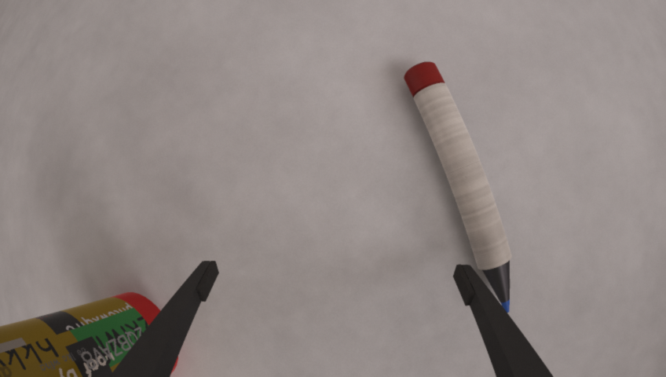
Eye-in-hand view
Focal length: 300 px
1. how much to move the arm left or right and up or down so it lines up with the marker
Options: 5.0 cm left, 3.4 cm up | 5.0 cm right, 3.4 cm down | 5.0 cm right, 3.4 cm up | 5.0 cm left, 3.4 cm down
5.0 cm right, 3.4 cm up
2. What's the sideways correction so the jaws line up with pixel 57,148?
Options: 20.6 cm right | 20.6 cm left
20.6 cm left
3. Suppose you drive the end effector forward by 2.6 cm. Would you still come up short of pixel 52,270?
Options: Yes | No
No
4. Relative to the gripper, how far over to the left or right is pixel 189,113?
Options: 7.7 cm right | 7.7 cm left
7.7 cm left
